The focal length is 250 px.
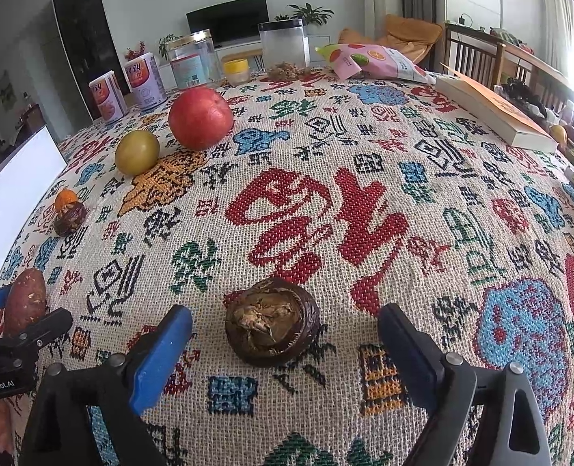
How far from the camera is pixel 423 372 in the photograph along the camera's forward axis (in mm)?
63

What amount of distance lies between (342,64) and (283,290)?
1.267 ft

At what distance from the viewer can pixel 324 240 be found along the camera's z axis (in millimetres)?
149

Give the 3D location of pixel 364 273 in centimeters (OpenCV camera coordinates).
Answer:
(4.3, 2.2, 13.1)

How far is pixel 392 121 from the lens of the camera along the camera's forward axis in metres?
0.247

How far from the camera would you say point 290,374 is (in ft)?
0.332

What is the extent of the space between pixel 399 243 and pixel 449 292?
0.043 meters

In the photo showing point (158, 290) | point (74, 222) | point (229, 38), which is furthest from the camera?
point (229, 38)

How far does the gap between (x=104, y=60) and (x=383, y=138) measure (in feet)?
11.384

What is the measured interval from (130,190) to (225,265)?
0.152 metres

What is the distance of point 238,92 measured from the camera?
1.214ft

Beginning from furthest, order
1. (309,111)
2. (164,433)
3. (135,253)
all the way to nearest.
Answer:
(309,111) > (135,253) > (164,433)

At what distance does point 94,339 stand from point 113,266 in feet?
0.193

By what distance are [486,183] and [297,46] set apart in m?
0.363

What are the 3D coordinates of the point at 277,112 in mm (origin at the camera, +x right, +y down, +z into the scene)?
(-11, -149, 284)

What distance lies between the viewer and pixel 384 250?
0.139 metres

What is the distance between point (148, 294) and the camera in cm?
13.6

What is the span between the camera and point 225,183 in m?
0.197

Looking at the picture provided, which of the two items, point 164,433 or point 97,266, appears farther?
point 97,266

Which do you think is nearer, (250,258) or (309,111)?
(250,258)

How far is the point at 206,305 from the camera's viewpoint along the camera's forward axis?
0.129 meters

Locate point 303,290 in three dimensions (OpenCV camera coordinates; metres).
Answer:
(0.007, 0.025, 0.108)
